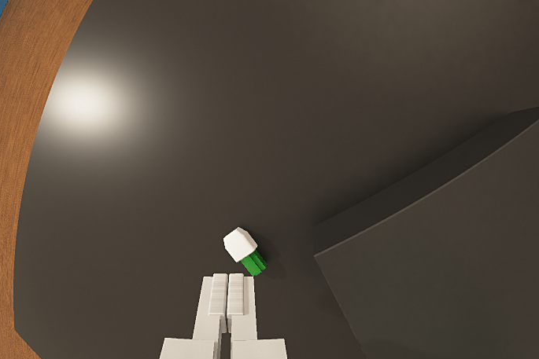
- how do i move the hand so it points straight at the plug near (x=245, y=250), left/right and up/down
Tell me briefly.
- Just 0.4 in to the right and 0.1 in up.
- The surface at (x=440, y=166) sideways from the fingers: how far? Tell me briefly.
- Looks like 5.0 in to the right.
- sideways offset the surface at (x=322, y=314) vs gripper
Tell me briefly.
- I'd say 2.6 in to the right.
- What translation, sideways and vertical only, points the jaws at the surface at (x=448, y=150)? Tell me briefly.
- Shift it 5.9 in to the right and 2.9 in up.
